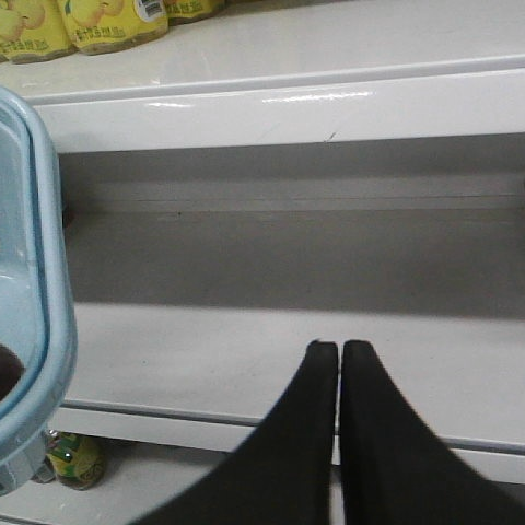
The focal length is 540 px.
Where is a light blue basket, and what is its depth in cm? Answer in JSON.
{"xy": [38, 393], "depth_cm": 21.3}
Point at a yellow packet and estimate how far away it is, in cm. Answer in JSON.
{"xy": [102, 26], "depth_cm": 37.7}
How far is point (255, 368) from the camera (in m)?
0.524
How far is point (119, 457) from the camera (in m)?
0.700
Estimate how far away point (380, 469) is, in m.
0.070
